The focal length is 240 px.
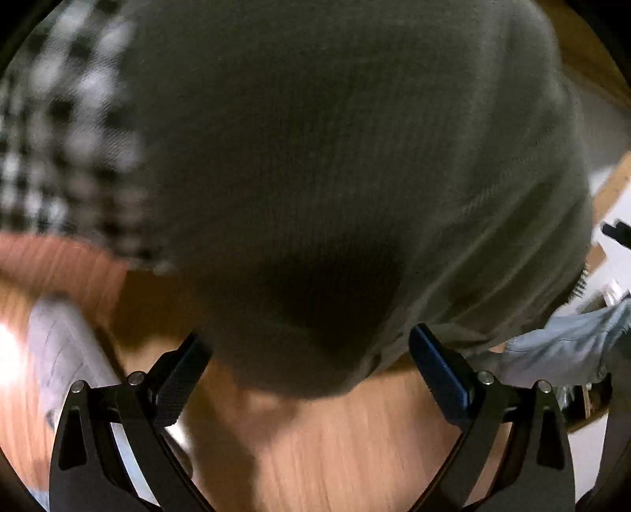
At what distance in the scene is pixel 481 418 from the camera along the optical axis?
44 millimetres

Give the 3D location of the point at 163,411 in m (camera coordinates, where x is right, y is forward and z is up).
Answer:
(-0.049, 0.058, -0.050)

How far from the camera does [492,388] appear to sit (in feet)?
0.178

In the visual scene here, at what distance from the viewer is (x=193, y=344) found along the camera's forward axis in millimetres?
88

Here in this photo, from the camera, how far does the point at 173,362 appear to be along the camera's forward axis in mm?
75

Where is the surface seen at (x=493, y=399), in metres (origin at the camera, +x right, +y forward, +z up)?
(0.057, 0.050, -0.042)

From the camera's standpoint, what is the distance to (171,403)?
6.5 centimetres

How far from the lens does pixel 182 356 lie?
0.261 feet

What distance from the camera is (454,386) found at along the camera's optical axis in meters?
0.063

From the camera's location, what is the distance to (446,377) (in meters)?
0.069

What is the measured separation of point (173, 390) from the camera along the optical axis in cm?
6.8
